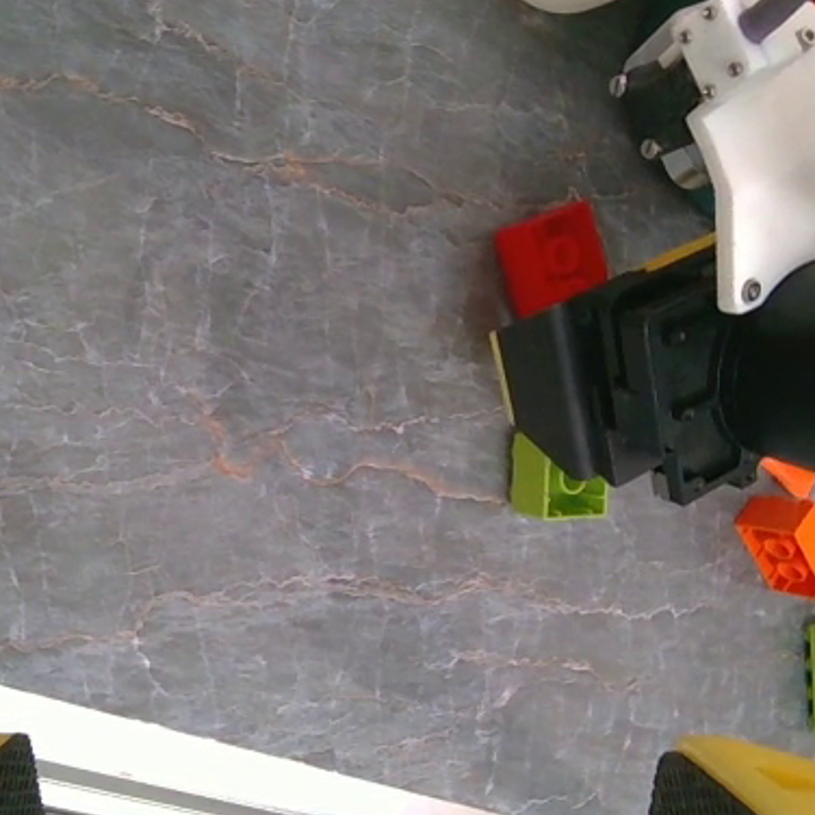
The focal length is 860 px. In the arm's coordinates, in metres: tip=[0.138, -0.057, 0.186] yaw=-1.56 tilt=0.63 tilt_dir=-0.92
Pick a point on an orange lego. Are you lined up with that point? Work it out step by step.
Orange lego: at (794, 547)
Spot straight below the gripper: (40, 530)
Gap right in the image ~ 0.320 m
Gap up in the image ~ -0.035 m
Image right, in the arm's axes = (cos(yaw), sin(yaw)) = (cos(-1.56), sin(-1.56)) = (0.011, -1.000)
Image up, in the arm's axes = (-sin(yaw), cos(yaw)) = (1.000, 0.011)
Move = gap right * image right + gap up * image up = 0.320 * (0.011, -1.000) + (-0.035) * (1.000, 0.011) = (-0.031, -0.320) m
Goal = tip + move = (0.138, -0.057) + (-0.031, -0.320) = (0.107, -0.377) m
Distance to move = sqrt((-0.031)**2 + (-0.320)**2) = 0.321 m
Lined up (within 0.02 m)? 0.321 >= 0.02, so no
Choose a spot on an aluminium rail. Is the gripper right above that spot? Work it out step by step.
Aluminium rail: at (196, 770)
Spot straight below the gripper: (40, 530)
Gap right in the image ~ 0.045 m
Gap up in the image ~ -0.085 m
Image right, in the arm's axes = (cos(yaw), sin(yaw)) = (cos(-1.56), sin(-1.56)) = (0.011, -1.000)
Image up, in the arm's axes = (-sin(yaw), cos(yaw)) = (1.000, 0.011)
Move = gap right * image right + gap up * image up = 0.045 * (0.011, -1.000) + (-0.085) * (1.000, 0.011) = (-0.085, -0.046) m
Goal = tip + move = (0.138, -0.057) + (-0.085, -0.046) = (0.053, -0.103) m
Distance to move = sqrt((-0.085)**2 + (-0.046)**2) = 0.097 m
Lined up (within 0.02 m)? 0.097 >= 0.02, so no
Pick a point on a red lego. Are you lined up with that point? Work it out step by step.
Red lego: at (551, 256)
Spot straight below the gripper: (40, 530)
Gap right in the image ~ 0.179 m
Gap up in the image ~ 0.086 m
Image right, in the arm's axes = (cos(yaw), sin(yaw)) = (cos(-1.56), sin(-1.56)) = (0.011, -1.000)
Image up, in the arm's axes = (-sin(yaw), cos(yaw)) = (1.000, 0.011)
Move = gap right * image right + gap up * image up = 0.179 * (0.011, -1.000) + 0.086 * (1.000, 0.011) = (0.088, -0.178) m
Goal = tip + move = (0.138, -0.057) + (0.088, -0.178) = (0.226, -0.235) m
Distance to move = sqrt(0.088**2 + (-0.178)**2) = 0.199 m
Lined up (within 0.02 m)? 0.199 >= 0.02, so no
